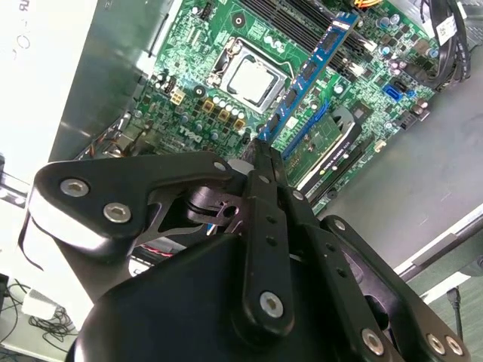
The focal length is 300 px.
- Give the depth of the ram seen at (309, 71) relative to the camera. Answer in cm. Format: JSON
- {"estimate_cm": 17.0}
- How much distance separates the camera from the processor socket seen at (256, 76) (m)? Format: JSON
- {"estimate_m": 0.282}
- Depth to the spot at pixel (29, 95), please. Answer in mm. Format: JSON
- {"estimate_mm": 162}
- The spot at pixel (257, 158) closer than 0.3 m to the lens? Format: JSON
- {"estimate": true}
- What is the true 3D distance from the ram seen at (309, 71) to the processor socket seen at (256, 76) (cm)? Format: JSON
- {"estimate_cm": 12.0}
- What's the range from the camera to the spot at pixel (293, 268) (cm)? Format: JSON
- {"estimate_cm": 9.0}
